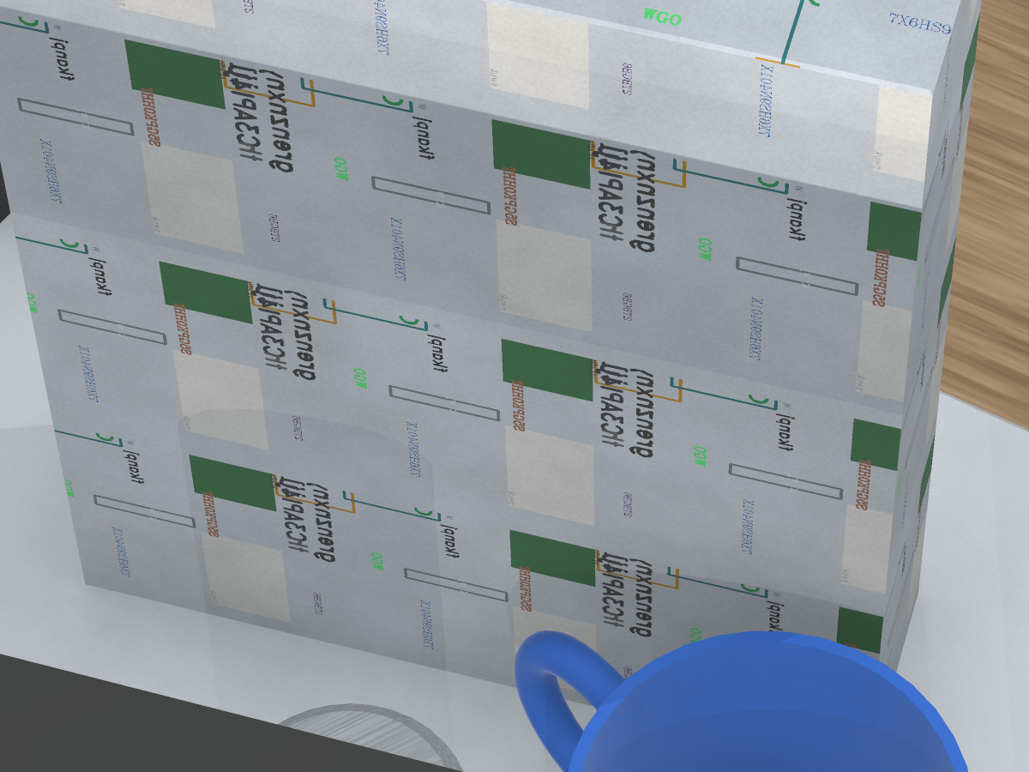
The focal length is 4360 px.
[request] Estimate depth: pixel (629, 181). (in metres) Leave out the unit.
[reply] 0.893
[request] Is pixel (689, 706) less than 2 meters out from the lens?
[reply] yes
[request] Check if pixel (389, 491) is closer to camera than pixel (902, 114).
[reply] no
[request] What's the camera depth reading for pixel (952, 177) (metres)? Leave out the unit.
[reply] 0.924
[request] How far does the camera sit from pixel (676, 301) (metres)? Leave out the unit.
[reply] 0.924
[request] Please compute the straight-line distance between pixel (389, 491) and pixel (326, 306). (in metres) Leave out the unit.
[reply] 0.073
